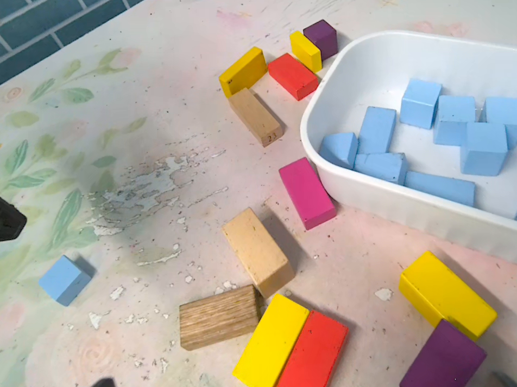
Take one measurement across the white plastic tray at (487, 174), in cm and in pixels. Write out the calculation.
Physical size ≈ 17.2 cm
Edges: (476, 249), (507, 47)
Size in pixels = √((507 − 476)² + (249 − 47)²) = 204 px
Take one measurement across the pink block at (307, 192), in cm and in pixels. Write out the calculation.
Physical size ≈ 6.3 cm
Edges: (292, 162), (322, 222)
Size in pixels = √((322 − 292)² + (222 − 162)²) = 67 px
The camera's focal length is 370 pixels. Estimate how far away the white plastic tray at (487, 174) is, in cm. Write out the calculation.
Distance from the camera = focal length × physical size ÷ size in pixels = 370 × 17.2 ÷ 204 = 31.2 cm
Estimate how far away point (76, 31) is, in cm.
60.3
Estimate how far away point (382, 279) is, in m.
0.287
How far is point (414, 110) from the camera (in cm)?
35.0
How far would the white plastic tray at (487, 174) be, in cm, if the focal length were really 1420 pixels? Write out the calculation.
Distance from the camera = focal length × physical size ÷ size in pixels = 1420 × 17.2 ÷ 204 = 119.7 cm
